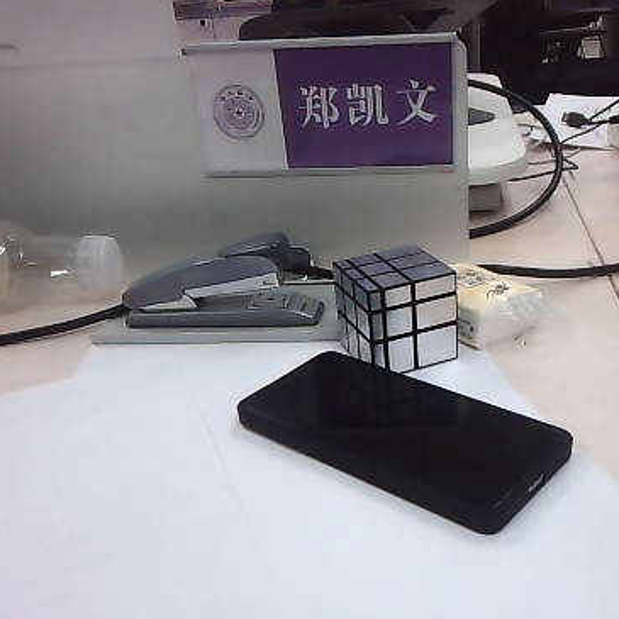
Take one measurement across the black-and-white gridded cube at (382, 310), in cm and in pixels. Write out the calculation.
True size ≈ 7.3 cm
Edges: (339, 315), (455, 303)
Apparent size = sqrt((455 - 339)^2 + (315 - 303)^2) = 117 px
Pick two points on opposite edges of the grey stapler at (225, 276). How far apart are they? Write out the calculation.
True size ≈ 5.1 cm
Edges: (225, 249), (227, 325)
Apparent size = sqrt((227 - 225)^2 + (325 - 249)^2) = 76 px
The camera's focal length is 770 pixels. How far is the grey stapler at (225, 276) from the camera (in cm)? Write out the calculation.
Depth = focal length * true size / apparent size = 770 * 5.1 / 76 = 51.7 cm
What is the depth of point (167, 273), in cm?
52.1
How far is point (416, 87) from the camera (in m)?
0.52
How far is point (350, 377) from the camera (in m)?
0.44
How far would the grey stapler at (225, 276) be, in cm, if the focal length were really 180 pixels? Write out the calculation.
Depth = focal length * true size / apparent size = 180 * 5.1 / 76 = 12.1 cm
